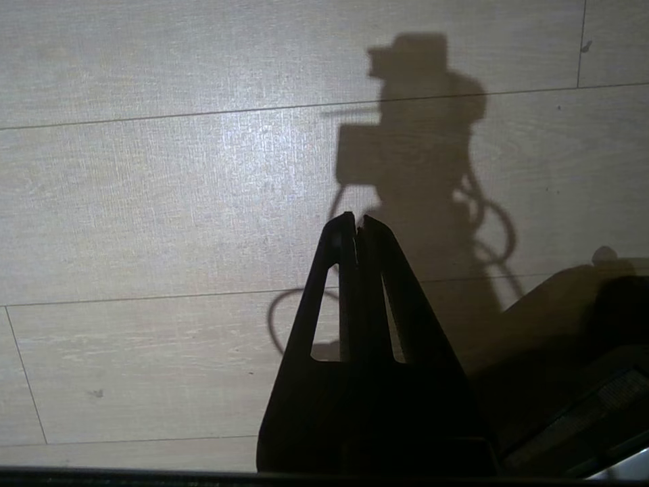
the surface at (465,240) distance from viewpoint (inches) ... 19
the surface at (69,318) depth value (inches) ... 20
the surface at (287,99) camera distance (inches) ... 18
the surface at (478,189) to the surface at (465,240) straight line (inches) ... 2
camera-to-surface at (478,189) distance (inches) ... 19
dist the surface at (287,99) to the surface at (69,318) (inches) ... 14
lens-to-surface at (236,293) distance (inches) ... 20
